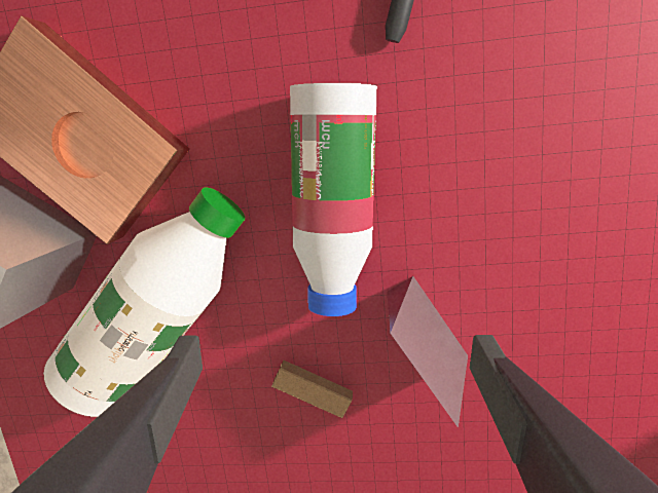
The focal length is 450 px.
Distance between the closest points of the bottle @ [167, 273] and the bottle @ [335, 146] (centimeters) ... 2.9
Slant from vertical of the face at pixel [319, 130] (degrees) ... 77
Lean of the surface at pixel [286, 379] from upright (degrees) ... 90
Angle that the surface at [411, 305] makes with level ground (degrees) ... 72
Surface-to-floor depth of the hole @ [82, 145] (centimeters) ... 0.6
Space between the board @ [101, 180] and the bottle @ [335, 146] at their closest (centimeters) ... 7.0
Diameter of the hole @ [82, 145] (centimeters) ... 4.0
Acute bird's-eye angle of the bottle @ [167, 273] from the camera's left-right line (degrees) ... 51
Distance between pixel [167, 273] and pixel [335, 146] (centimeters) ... 11.6
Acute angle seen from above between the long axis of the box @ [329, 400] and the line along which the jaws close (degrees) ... 25
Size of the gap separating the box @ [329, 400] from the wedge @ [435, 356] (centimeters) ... 6.2
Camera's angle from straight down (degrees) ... 16
